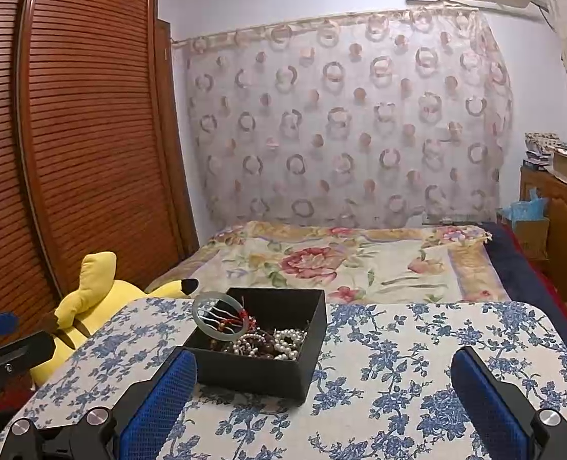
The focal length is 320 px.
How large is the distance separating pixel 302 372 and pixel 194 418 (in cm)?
12.5

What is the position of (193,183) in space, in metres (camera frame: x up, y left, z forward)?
(0.372, 0.707, 2.405)

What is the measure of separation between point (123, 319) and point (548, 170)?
7.007 feet

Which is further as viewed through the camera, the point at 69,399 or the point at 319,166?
the point at 319,166

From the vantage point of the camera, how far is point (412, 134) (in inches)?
75.37

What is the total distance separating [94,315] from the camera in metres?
0.669

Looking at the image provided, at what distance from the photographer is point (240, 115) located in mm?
2187

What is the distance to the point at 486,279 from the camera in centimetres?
90.7

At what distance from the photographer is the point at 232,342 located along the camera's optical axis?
1.102ft

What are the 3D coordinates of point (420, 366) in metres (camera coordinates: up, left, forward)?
(-0.144, -0.144, 0.289)

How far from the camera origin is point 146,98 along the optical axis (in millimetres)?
1239

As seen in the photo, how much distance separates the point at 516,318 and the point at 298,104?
6.595 ft

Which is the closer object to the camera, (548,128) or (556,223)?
(556,223)

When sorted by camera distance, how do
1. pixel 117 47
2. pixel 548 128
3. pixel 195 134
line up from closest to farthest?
pixel 117 47 < pixel 548 128 < pixel 195 134

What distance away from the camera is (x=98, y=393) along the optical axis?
31.2 centimetres

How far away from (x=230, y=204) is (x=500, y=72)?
7.251 ft

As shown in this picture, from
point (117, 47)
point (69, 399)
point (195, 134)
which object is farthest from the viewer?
point (195, 134)

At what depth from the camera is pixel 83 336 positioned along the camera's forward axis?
611 millimetres

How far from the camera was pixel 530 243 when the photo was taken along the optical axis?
1.399 meters

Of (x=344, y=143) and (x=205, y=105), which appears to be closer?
(x=344, y=143)

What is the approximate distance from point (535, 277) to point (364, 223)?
1402 millimetres

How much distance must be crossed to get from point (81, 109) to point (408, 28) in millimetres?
1936

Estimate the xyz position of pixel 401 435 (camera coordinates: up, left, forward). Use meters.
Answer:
(-0.177, -0.098, 0.216)
